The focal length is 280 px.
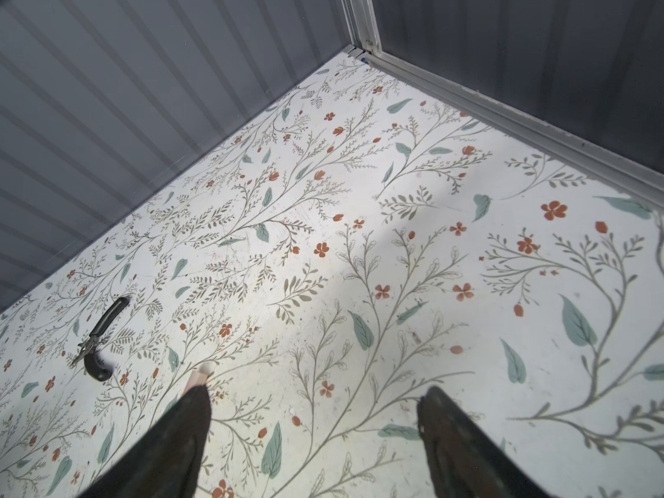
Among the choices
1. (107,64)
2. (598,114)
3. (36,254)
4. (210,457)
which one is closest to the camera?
(210,457)

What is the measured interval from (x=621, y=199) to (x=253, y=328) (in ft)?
1.034

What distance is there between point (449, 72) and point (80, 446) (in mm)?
617

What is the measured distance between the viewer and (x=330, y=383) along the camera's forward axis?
0.739ft

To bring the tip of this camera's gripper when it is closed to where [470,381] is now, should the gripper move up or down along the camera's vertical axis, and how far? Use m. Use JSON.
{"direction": "down", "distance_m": 0.034}

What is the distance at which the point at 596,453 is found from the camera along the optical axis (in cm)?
16.0

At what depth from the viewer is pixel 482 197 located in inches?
10.07

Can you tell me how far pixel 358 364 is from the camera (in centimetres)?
22.5

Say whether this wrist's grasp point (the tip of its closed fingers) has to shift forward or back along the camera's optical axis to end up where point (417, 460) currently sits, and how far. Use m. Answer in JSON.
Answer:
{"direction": "forward", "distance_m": 0.089}

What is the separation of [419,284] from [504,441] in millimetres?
106

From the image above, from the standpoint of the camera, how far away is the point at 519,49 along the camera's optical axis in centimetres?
29.3

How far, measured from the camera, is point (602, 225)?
21.2cm

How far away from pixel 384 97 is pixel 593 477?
38.2 cm

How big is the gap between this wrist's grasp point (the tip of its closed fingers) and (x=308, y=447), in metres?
0.145

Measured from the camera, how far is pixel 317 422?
215 millimetres

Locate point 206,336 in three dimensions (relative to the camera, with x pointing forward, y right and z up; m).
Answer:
(0.293, -0.136, -0.087)

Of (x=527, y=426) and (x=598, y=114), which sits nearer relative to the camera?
(x=527, y=426)

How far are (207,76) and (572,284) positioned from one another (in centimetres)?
54.2

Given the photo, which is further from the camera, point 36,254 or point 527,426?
point 36,254

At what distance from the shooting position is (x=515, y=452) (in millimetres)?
170

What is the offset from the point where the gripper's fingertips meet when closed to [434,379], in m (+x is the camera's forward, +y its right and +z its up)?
(0.107, 0.078, -0.037)

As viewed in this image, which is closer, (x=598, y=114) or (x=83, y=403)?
(x=598, y=114)

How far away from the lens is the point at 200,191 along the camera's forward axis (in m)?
0.437

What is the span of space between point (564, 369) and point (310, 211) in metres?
0.248

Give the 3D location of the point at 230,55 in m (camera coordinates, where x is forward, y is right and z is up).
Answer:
(0.452, -0.171, 0.304)

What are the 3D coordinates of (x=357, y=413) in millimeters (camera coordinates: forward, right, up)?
(208, 18, -113)

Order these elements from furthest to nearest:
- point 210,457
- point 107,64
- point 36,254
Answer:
1. point 36,254
2. point 107,64
3. point 210,457
